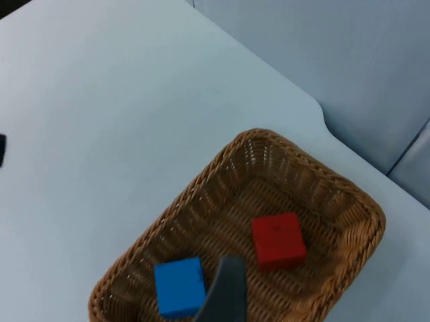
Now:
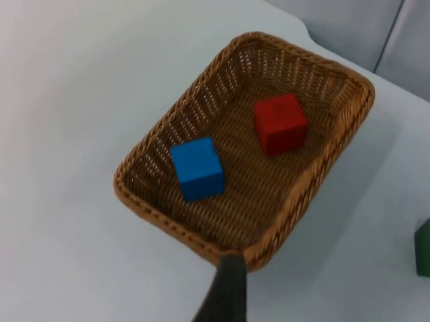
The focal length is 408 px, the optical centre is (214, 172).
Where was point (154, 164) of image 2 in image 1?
[138, 275]
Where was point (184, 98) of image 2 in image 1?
[177, 202]
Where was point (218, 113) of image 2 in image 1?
[214, 211]
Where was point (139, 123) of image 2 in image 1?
[130, 210]
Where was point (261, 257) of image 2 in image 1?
out of view
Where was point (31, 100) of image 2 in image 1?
[22, 169]
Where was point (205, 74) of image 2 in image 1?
[203, 176]
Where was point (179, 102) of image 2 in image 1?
[171, 207]
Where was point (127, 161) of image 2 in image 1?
[107, 278]
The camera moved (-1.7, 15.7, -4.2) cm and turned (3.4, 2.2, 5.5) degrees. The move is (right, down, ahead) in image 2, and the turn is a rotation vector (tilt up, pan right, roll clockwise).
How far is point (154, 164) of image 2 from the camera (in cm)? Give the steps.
In image 1: (138, 275)
Lens distortion: small
With the camera's turn undone = (138, 275) rotated by (-3.4, -2.2, -5.5) degrees = (132, 310)
Shift in y = 310 - 164 = 146 px
Pixels from centre = 310 - 172 = 138 px
Depth = (focal length × move down - pixels from centre × move ahead) / shift = (408 × 15.7 - 138 × (-4.2)) / 146 = (6405.6 - (-579.6)) / 146 = 6985.2 / 146 = 47.8 cm
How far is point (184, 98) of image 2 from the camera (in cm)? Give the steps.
In image 1: (177, 202)
Lens distortion: small
With the camera's turn undone = (177, 202) rotated by (-3.4, -2.2, -5.5) degrees = (165, 231)
Shift in y = 231 - 98 = 133 px
Pixels from centre = 231 - 172 = 59 px
Depth = (focal length × move down - pixels from centre × move ahead) / shift = (408 × 15.7 - 59 × (-4.2)) / 133 = (6405.6 - (-247.8)) / 133 = 6653.4 / 133 = 50.0 cm
